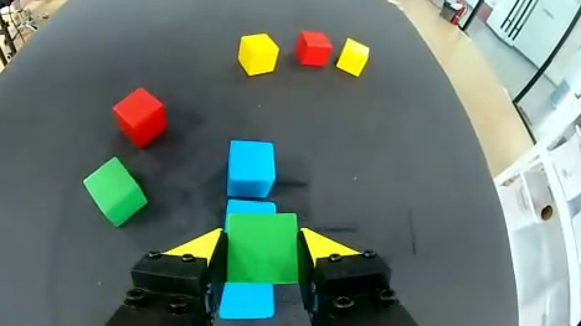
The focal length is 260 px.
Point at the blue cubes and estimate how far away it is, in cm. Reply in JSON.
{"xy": [252, 166], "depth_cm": 17.2}
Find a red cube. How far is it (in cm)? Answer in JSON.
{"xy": [313, 48], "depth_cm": 27.8}
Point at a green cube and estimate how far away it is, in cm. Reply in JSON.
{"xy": [261, 246], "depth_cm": 9.9}
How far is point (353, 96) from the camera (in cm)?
28.3
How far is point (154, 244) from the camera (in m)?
0.155
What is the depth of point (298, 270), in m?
0.095
